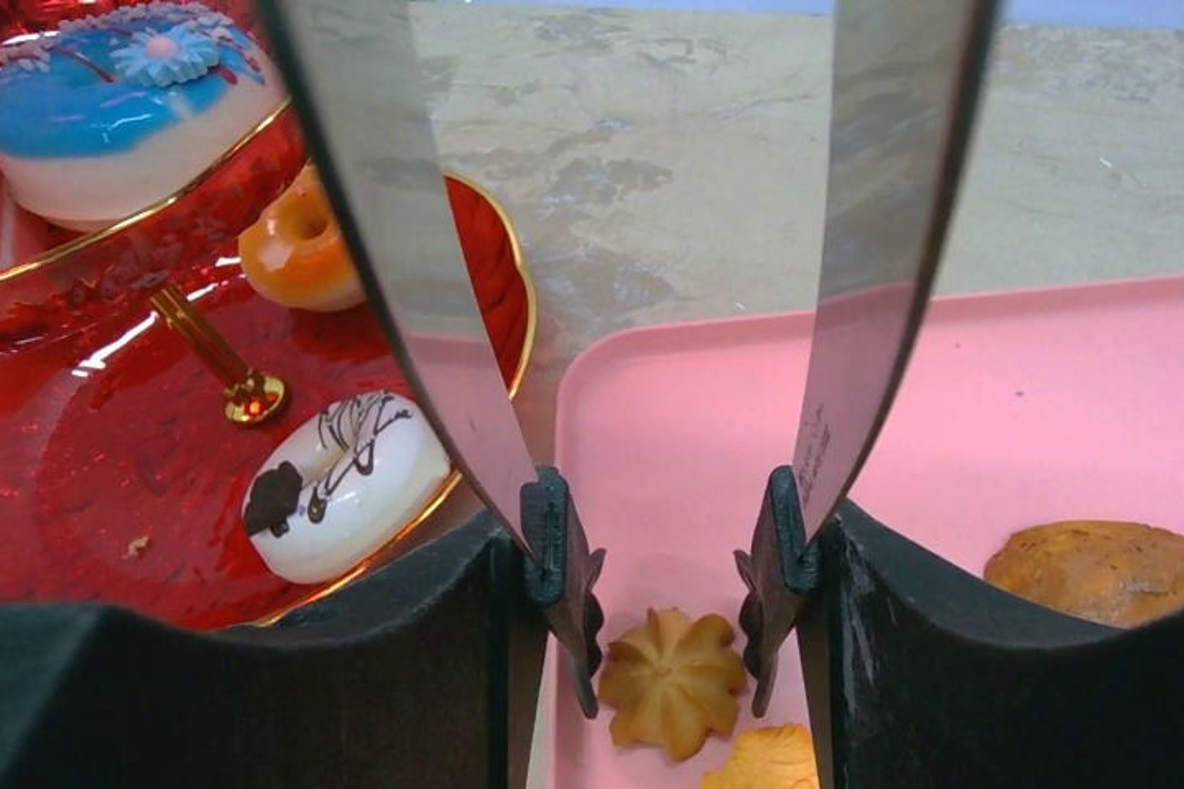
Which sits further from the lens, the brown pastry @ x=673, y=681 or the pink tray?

The pink tray

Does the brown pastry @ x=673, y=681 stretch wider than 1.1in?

Yes

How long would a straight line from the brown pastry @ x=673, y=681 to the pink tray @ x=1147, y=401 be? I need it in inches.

7.9in

